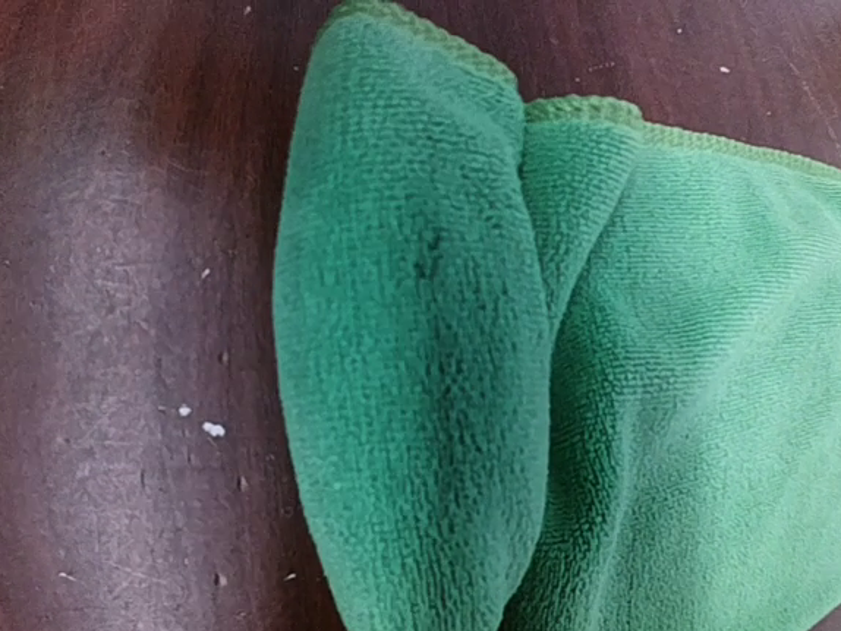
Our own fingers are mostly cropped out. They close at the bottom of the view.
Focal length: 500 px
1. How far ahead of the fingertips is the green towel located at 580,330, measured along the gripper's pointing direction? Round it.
Around 3 cm to go.
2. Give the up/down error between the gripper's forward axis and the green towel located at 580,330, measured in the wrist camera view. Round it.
Nudge it 5 cm up.
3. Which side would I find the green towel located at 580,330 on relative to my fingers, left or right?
That's right.
